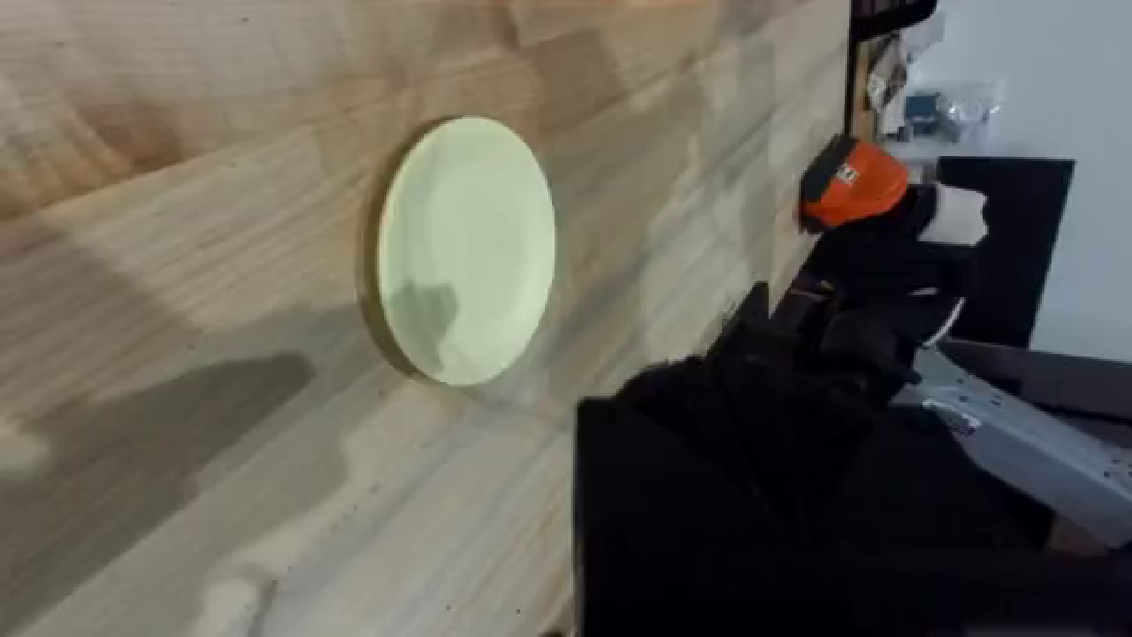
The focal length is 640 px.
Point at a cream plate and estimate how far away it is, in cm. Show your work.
Location: (466, 239)
Endpoints: (466, 117), (466, 384)
Apparent size = 384 - 117 = 267 px
Actual size ≈ 11.5 cm
Distance = focal length * actual size / apparent size = 640 * 11.5 / 267 = 27.6 cm
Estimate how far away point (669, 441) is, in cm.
15.6
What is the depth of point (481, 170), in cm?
28.2
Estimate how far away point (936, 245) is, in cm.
153.9
